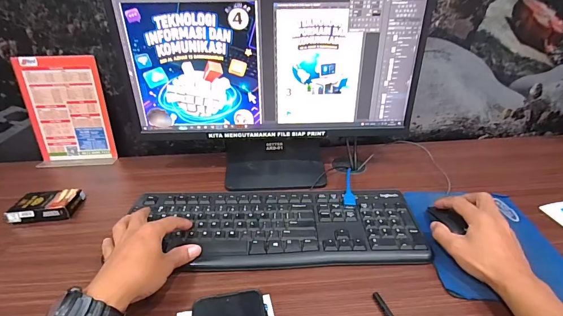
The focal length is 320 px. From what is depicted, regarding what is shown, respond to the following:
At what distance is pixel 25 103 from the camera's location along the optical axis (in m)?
0.636

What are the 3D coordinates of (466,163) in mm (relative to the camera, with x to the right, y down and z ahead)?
(390, 13, 677)

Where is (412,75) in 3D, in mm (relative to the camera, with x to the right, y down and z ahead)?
(226, -142, 553)

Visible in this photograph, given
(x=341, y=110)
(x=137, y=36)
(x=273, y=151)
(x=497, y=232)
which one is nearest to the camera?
(x=497, y=232)

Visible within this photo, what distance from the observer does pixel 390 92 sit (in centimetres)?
56.6

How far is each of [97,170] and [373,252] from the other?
1.860ft

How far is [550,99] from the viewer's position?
0.749 m

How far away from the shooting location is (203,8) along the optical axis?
49.2 centimetres

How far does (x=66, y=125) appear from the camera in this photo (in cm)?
66.1

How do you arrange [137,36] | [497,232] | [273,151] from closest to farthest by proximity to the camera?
[497,232], [137,36], [273,151]

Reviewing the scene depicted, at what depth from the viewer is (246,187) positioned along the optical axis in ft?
1.933

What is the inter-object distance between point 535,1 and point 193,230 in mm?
778

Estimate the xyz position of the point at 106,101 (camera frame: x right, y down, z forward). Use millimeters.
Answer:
(-357, -116, 654)

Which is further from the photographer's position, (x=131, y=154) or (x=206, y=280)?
(x=131, y=154)

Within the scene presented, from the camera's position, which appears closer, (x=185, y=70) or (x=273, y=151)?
(x=185, y=70)

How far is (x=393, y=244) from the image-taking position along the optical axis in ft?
1.433

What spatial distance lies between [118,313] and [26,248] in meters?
0.279

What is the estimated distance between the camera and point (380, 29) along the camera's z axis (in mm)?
516

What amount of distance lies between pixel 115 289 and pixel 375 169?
0.492 meters

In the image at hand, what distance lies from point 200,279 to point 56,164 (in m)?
0.475

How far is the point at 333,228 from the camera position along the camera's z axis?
0.462m

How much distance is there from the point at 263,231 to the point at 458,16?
1.870 feet

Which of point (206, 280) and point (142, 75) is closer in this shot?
point (206, 280)
